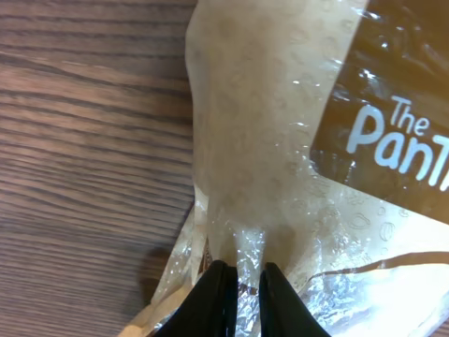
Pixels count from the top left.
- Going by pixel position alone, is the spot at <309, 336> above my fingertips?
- No.
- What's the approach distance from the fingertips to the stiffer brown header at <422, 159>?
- The approach depth from the fingertips to the stiffer brown header at <422, 159> is about 0.3 in.
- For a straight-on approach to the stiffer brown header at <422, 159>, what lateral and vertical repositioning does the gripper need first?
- The in-plane displacement between the gripper axis and the stiffer brown header at <422, 159> amounts to 2.0 in to the right and 1.5 in up.
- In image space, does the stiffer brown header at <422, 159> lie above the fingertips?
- Yes.
